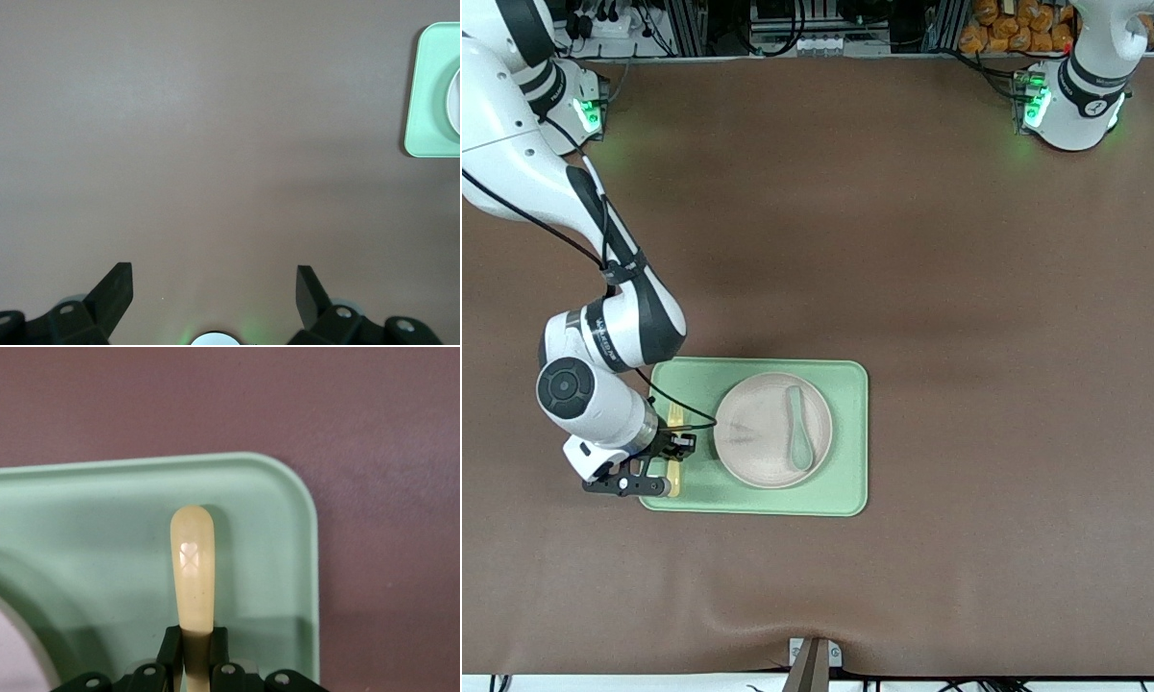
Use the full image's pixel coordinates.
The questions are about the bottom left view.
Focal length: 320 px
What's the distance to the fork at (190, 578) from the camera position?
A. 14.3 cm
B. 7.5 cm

A

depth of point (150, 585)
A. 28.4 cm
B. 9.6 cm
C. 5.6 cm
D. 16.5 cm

D

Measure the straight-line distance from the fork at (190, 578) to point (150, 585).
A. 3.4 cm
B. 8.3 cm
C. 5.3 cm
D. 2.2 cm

A

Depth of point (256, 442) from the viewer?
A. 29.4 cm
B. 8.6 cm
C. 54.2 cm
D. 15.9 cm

D

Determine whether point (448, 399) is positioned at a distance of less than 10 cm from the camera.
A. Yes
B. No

B

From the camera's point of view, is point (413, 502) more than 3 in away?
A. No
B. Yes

B

